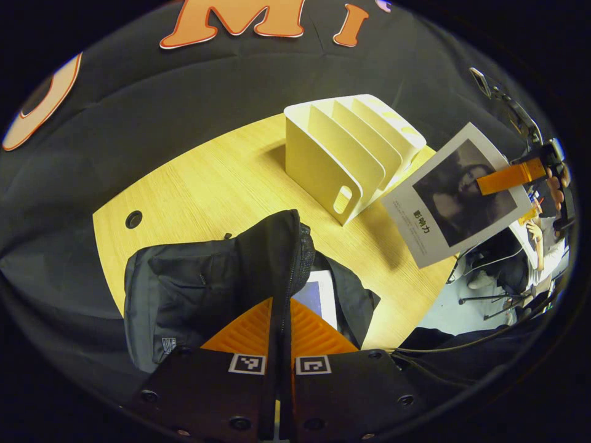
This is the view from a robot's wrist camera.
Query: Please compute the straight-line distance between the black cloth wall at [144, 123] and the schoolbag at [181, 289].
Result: Between the black cloth wall at [144, 123] and the schoolbag at [181, 289], the distance is 42.3 cm.
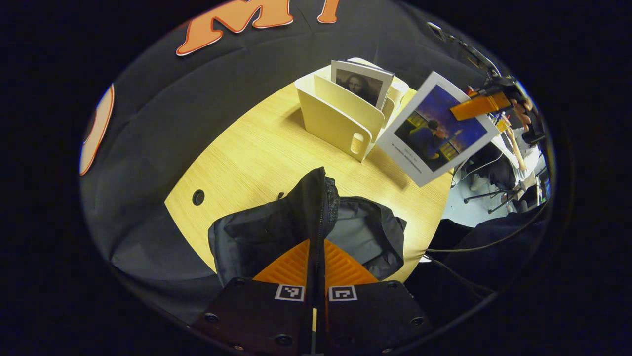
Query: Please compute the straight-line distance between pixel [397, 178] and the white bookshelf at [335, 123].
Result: Between pixel [397, 178] and the white bookshelf at [335, 123], the distance is 24.4 cm.
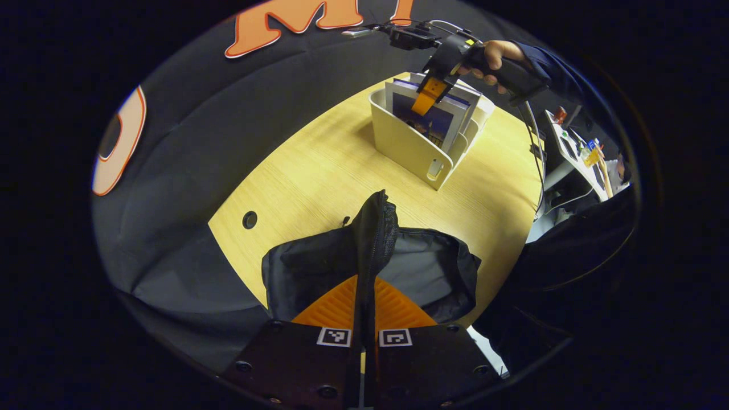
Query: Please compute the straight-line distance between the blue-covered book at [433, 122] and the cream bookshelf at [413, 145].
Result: Between the blue-covered book at [433, 122] and the cream bookshelf at [413, 145], the distance is 7.4 cm.
